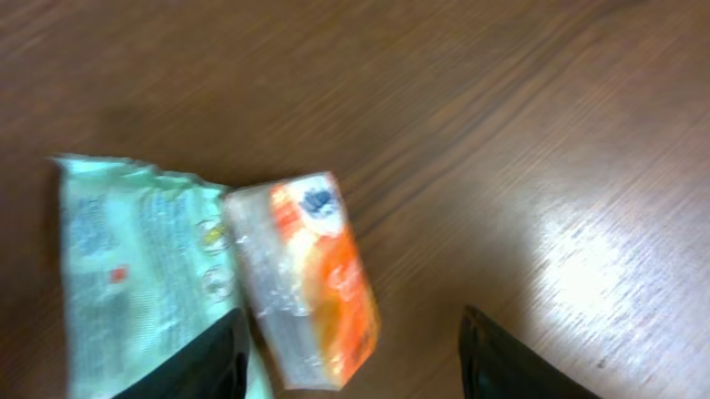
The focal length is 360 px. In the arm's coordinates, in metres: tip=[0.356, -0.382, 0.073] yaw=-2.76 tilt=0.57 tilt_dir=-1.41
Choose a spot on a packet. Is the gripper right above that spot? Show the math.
Packet: pixel (312, 300)
Spot straight below the gripper: (340, 304)
Offset right in the picture ≈ -0.010 m
Offset up in the picture ≈ 0.001 m
Picture right, in the arm's axes = (cos(yaw), sin(yaw)) = (cos(-2.76), sin(-2.76)) = (-0.928, -0.372)
Picture up, in the arm's axes = (-sin(yaw), cos(yaw)) = (0.372, -0.928)
Move = offset right * picture right + offset up * picture up = -0.010 * (-0.928, -0.372) + 0.001 * (0.372, -0.928) = (0.010, 0.003) m
New position = tip + move = (0.356, -0.382) + (0.010, 0.003) = (0.366, -0.379) m
Distance to move = sqrt(0.010^2 + 0.003^2) = 0.010 m
Lined up (within 0.02 m)? 0.010 < 0.02, so yes
